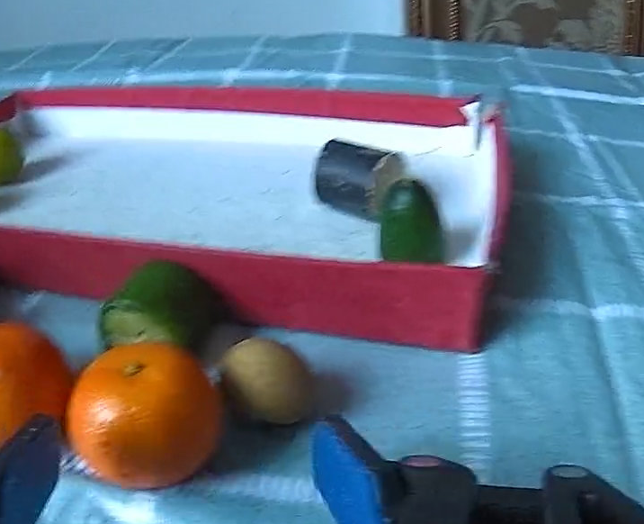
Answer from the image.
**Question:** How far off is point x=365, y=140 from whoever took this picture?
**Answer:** Around 390mm

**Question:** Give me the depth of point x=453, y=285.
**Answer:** Around 221mm

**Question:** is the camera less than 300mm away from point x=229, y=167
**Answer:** Nope

